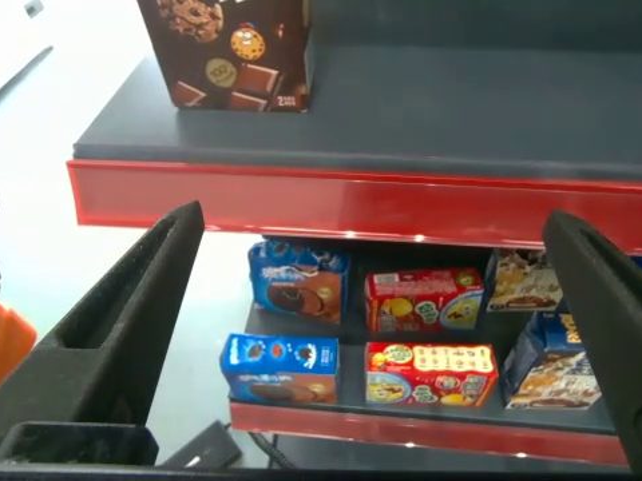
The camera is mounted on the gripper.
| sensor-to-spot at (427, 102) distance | 27.8 cm. |
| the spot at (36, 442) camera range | 6.2 cm. |
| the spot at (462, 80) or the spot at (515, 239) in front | The spot at (515, 239). |
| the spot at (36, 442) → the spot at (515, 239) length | 24.5 cm. |
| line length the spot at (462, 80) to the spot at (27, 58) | 249.8 cm. |
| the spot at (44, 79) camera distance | 205.3 cm. |
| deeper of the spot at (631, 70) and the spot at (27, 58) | The spot at (27, 58). |
